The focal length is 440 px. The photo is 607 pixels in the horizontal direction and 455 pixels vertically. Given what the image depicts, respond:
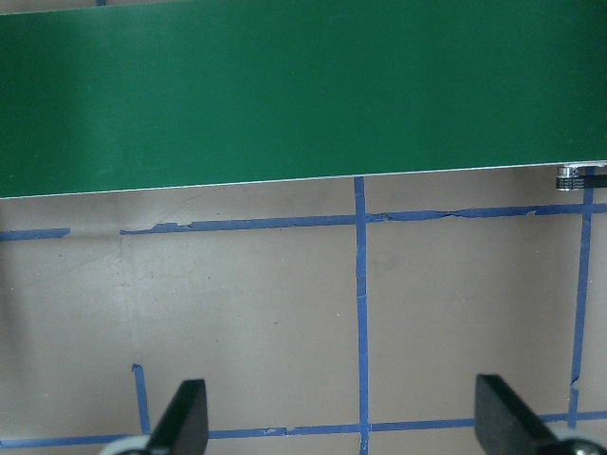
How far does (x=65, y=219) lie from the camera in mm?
451

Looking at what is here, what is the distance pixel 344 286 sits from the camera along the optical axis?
468 millimetres

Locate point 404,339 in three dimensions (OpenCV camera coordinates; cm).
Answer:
(10.7, 12.2, 47.9)

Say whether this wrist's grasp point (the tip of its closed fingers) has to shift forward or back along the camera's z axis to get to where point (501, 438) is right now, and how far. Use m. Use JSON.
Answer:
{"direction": "back", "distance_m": 0.035}

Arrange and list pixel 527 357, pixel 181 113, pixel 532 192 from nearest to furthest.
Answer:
pixel 181 113
pixel 532 192
pixel 527 357

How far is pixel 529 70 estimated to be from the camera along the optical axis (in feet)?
1.201

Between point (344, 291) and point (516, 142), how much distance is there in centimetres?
21.8

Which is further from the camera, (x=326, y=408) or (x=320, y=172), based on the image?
(x=326, y=408)

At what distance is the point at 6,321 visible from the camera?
1.537 feet

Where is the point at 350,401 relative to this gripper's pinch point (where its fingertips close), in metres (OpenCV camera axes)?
(0.038, 0.136, 0.331)

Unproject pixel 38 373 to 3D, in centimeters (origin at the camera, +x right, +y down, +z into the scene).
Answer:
(-29.2, 16.0, 47.9)

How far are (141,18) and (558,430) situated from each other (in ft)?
1.964

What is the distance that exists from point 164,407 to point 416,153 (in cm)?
38.1

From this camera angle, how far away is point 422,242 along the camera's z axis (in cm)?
46.1

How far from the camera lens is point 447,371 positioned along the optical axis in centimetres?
48.6

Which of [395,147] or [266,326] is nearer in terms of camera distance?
[395,147]

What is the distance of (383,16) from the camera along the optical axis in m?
0.358

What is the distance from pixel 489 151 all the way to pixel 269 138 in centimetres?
18.6

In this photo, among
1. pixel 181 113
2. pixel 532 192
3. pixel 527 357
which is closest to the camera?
pixel 181 113

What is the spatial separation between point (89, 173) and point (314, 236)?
0.217m

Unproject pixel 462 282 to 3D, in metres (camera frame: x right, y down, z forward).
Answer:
(0.167, 0.059, 0.469)

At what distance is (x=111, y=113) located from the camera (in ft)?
1.200

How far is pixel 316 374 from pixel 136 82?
0.342m

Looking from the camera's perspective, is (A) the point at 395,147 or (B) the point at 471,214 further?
(B) the point at 471,214

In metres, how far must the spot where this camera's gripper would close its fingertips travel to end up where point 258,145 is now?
0.251

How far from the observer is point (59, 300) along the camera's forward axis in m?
0.466

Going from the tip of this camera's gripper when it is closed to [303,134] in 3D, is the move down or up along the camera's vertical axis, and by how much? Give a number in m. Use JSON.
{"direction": "up", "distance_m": 0.136}
